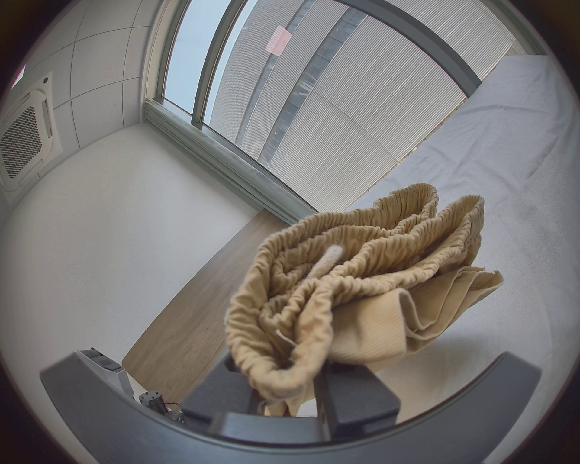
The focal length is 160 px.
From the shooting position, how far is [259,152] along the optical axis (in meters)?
1.241

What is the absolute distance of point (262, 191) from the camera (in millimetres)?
1209

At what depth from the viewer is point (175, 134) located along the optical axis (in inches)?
46.00

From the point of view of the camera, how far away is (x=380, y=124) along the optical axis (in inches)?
28.65

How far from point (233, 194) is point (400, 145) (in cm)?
133.1

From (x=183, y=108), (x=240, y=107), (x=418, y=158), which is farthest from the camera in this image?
(x=183, y=108)

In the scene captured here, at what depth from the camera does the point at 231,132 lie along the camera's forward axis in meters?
1.234

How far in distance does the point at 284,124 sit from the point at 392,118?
2.379 feet

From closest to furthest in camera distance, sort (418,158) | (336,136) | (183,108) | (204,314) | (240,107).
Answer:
(418,158), (204,314), (336,136), (240,107), (183,108)

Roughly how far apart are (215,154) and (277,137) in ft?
1.761

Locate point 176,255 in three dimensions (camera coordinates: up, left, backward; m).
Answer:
(-0.149, 0.732, -0.879)

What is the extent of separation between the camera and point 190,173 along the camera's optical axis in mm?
1252

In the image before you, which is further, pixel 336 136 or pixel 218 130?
pixel 218 130

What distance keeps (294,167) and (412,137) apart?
0.834 m

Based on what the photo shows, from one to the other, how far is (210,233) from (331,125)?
43.87 inches

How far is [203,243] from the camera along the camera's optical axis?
101.1cm

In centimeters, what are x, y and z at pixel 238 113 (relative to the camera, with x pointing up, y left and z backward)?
(100.4, 43.2, -109.3)

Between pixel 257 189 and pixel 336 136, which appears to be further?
pixel 257 189

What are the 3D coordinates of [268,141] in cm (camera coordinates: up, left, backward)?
(72.4, 16.5, -114.0)

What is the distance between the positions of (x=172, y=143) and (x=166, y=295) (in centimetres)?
152.6

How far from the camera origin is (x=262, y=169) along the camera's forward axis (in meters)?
1.259

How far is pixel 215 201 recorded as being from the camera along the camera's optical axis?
1237 millimetres

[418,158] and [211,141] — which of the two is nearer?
[418,158]
